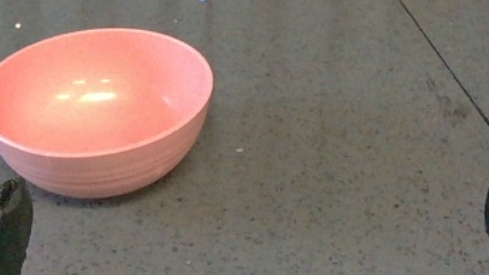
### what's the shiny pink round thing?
a pink bowl

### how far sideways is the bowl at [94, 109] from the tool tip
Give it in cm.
left: 8.0

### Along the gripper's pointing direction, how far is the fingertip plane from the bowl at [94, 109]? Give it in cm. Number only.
25.0

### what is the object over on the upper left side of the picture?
a bowl

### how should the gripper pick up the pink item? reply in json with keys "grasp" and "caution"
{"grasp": "pinch the rim with one finger inside and one outside", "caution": "grip gently and keep it level so it doesn't slip or tip"}

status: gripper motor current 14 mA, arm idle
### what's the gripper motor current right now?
14 mA

